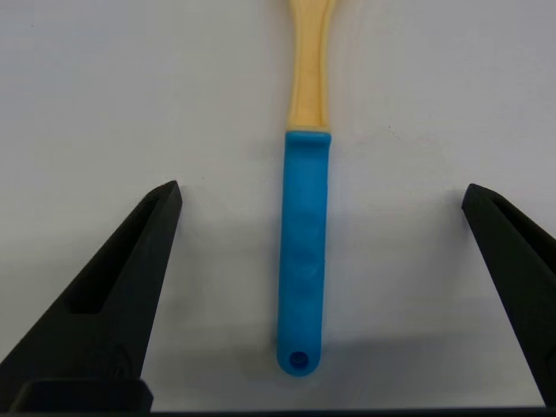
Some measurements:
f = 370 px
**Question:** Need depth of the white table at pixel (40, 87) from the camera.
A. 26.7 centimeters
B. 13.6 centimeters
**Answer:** B

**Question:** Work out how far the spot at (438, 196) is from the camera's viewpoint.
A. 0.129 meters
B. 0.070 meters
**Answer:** A

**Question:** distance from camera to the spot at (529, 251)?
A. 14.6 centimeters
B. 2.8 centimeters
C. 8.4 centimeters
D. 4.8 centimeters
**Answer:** C

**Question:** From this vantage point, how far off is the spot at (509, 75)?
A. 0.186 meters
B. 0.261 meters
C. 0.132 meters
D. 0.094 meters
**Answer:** C

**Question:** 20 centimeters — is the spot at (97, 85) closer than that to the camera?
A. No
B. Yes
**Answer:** B

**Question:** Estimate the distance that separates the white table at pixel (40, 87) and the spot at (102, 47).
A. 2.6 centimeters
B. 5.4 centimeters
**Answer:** A

